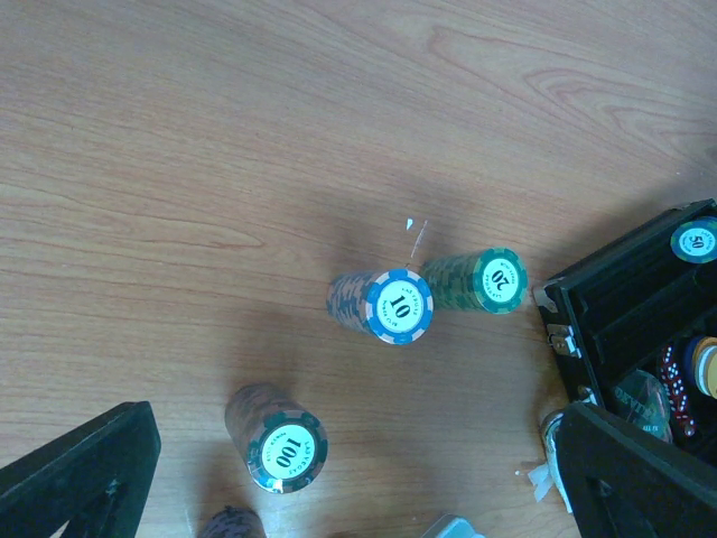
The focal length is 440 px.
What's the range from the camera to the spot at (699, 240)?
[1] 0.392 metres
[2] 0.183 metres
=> 1
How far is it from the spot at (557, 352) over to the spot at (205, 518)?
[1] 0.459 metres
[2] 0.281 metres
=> 2
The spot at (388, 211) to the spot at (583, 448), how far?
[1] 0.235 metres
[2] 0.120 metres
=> 1
